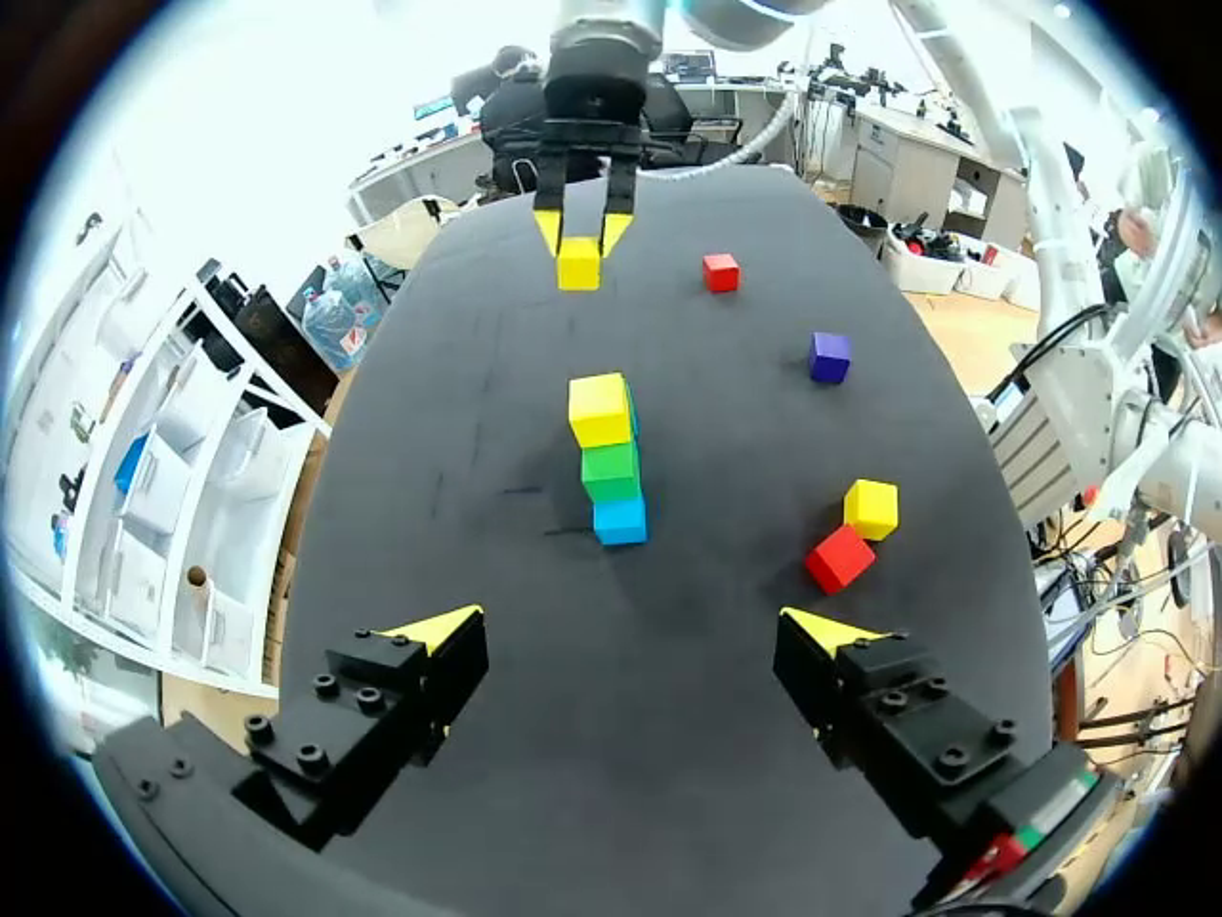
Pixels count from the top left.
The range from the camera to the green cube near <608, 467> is 23cm.
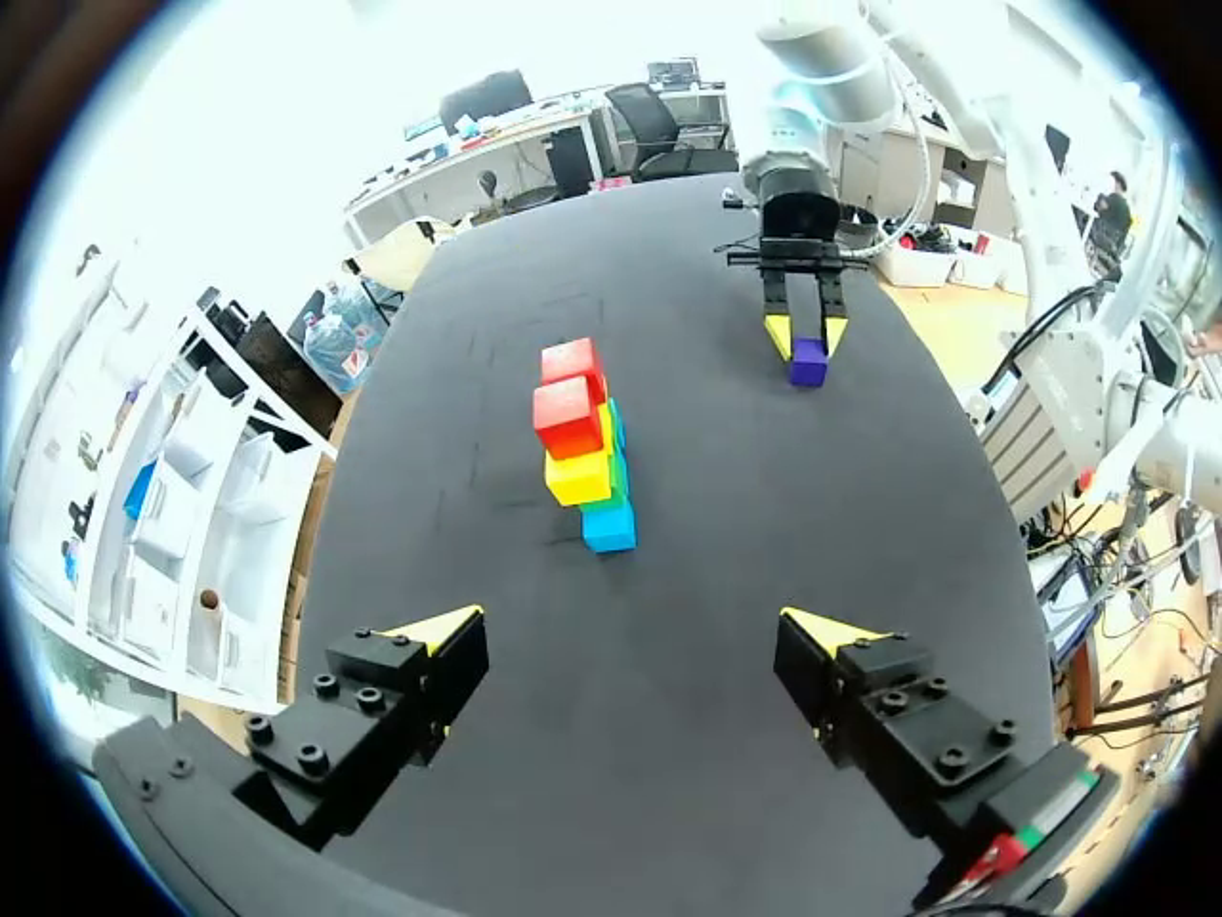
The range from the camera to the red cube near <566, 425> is 20cm.
